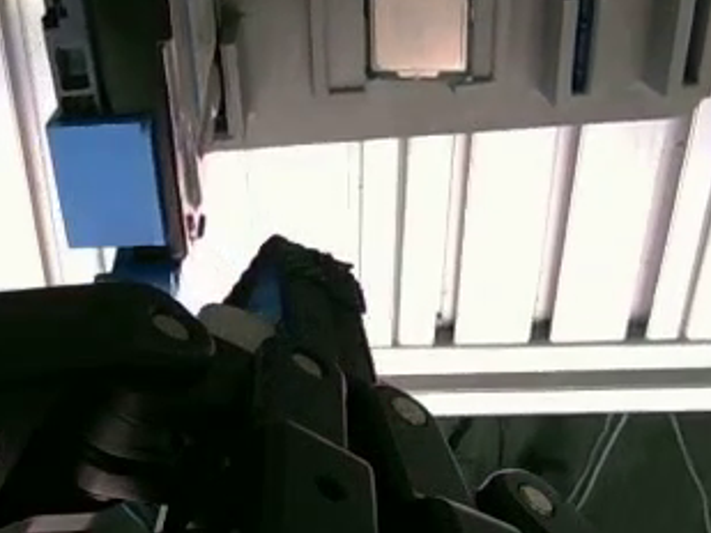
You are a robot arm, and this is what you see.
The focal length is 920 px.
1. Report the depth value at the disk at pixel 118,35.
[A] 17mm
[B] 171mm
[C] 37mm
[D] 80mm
B
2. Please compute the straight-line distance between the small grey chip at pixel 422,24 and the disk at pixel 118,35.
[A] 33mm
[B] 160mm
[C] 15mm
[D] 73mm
B
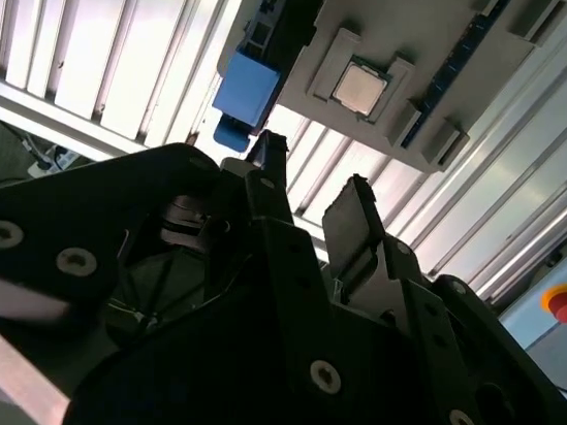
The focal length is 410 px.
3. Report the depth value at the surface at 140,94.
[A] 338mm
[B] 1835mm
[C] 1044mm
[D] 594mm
A
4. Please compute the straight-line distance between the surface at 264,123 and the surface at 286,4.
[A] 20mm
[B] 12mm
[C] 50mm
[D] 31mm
C
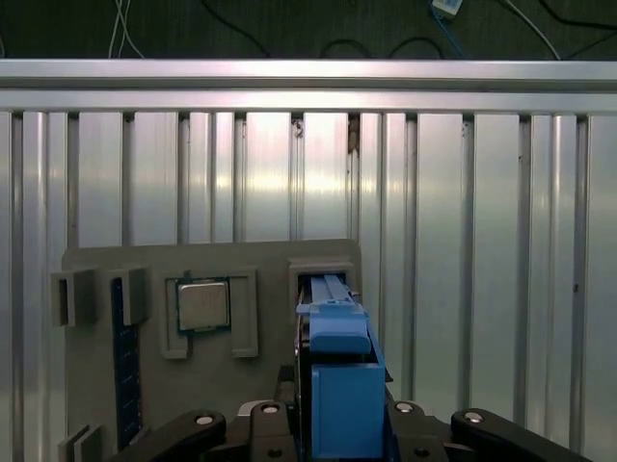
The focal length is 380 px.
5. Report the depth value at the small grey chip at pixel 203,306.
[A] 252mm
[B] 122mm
A
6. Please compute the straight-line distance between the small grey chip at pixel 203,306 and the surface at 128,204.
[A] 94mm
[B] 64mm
A
